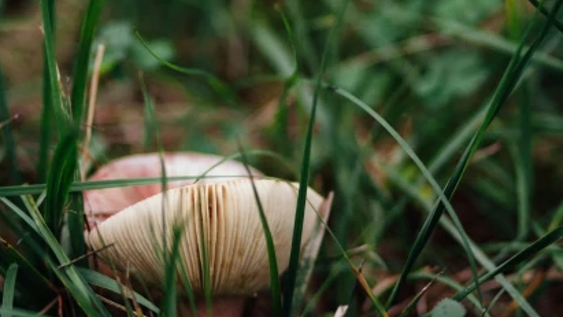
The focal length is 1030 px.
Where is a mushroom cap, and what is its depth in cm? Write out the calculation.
Position in the image: (207, 233)
Opposite edges: (89, 244), (317, 220)
Size in the image = √((317 − 89)² + (244 − 220)²) = 229 px
True size ≈ 7.0 cm
Depth = focal length × true size ÷ size in the image = 1030 × 7.0 ÷ 229 = 31.5 cm
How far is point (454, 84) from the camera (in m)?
0.428
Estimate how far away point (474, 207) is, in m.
0.434
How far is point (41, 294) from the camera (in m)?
0.325
